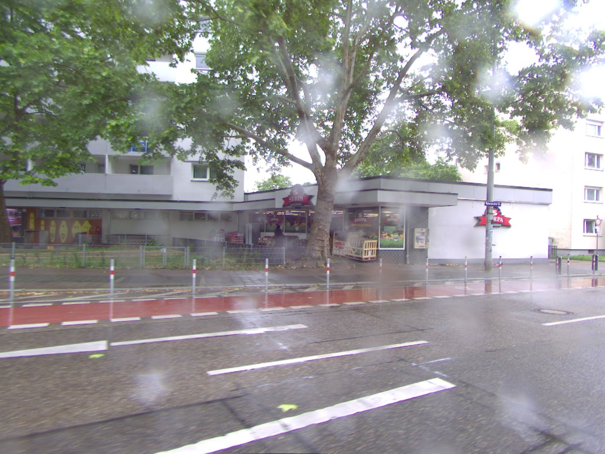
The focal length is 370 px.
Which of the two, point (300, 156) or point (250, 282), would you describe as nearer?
point (250, 282)

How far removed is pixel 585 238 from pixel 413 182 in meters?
23.2

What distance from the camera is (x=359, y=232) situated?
20.2 m

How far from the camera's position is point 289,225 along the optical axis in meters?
24.9

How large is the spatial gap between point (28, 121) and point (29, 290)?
35.1ft

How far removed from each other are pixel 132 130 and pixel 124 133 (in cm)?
24

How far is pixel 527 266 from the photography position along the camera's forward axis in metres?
16.2

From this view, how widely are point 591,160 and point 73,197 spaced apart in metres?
42.6

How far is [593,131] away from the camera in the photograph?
34.2 m

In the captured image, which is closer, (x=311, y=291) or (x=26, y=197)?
(x=311, y=291)

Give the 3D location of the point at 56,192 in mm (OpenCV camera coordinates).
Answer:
(-18465, -2486, 27149)

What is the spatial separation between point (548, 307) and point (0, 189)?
27372 mm

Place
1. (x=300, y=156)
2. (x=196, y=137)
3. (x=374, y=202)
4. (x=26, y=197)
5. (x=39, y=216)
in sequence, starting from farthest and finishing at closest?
1. (x=39, y=216)
2. (x=26, y=197)
3. (x=374, y=202)
4. (x=300, y=156)
5. (x=196, y=137)

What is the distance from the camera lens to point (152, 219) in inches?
1100

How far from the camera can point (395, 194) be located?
56.7 feet

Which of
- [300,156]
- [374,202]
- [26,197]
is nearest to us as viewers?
[300,156]

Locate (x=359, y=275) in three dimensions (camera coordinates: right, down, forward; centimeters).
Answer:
(207, 171, 1384)

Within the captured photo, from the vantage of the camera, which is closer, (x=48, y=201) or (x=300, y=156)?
(x=300, y=156)

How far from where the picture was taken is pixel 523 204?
23.0 m

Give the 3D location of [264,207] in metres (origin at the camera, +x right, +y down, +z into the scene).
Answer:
(-2.76, -1.33, 26.95)

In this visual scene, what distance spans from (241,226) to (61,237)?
13435 mm

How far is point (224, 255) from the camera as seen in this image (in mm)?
16784

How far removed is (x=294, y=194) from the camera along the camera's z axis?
20.8 metres
